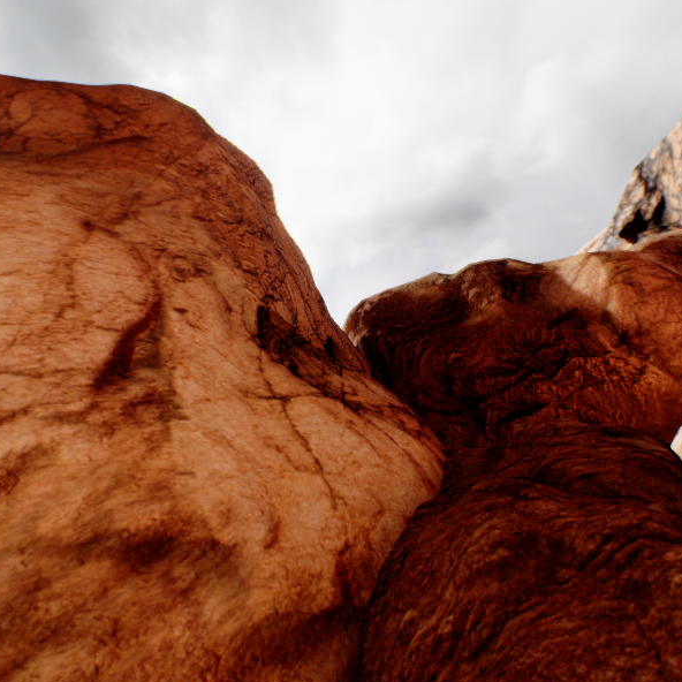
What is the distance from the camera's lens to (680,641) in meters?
2.17

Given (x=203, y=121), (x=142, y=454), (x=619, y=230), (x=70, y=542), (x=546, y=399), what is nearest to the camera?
(x=70, y=542)

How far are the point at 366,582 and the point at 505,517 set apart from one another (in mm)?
2183

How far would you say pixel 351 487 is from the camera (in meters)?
5.70

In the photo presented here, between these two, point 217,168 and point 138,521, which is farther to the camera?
point 217,168

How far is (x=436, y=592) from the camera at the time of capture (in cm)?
380

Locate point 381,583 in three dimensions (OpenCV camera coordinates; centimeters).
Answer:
(53, 313, 478)

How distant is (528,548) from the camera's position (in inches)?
134

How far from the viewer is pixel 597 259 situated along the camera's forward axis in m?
16.9

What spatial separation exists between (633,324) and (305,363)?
46.9 ft

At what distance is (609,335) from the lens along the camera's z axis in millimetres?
15286

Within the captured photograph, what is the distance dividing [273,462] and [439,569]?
2.51m

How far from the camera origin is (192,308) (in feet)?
22.2

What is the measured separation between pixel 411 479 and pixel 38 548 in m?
5.13

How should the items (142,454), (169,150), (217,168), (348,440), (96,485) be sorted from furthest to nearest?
(217,168), (169,150), (348,440), (142,454), (96,485)

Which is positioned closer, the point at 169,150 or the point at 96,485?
the point at 96,485

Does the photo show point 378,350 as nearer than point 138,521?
No

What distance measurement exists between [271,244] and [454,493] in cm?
829

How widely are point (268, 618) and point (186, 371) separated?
352cm

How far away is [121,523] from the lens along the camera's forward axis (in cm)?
396

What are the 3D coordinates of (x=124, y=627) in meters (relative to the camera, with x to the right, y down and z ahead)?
(-2.07, 2.75, 3.54)

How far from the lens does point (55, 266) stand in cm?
561

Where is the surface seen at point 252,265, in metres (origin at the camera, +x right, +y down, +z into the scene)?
(-2.23, -1.90, 9.30)
